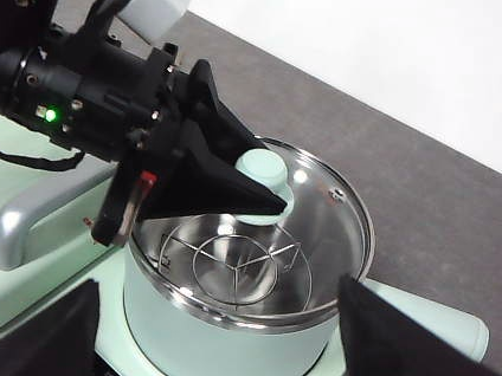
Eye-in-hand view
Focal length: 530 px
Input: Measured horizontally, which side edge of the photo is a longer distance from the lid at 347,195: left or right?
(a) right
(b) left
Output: b
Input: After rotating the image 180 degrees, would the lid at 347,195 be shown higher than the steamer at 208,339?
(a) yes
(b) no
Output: b
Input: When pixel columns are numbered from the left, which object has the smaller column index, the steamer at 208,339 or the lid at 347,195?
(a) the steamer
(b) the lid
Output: a
